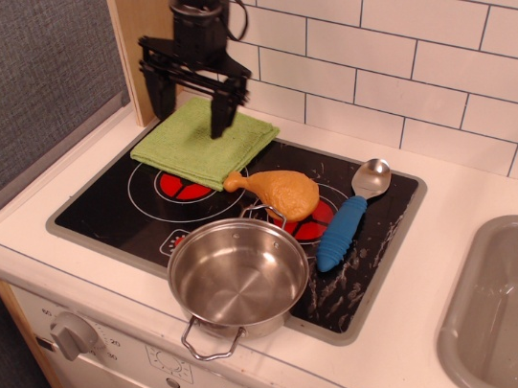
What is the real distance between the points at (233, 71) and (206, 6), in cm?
5.4
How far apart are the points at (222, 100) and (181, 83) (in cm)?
4.5
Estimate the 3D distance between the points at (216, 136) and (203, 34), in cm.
8.9
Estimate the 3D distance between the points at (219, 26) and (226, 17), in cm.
1.2
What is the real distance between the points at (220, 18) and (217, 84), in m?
0.052
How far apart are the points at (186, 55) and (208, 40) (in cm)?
2.2
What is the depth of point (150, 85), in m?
0.498
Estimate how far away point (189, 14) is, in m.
0.434
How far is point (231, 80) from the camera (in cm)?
47.8
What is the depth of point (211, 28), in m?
0.458
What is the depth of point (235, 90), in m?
0.480
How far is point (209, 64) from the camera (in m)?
0.472
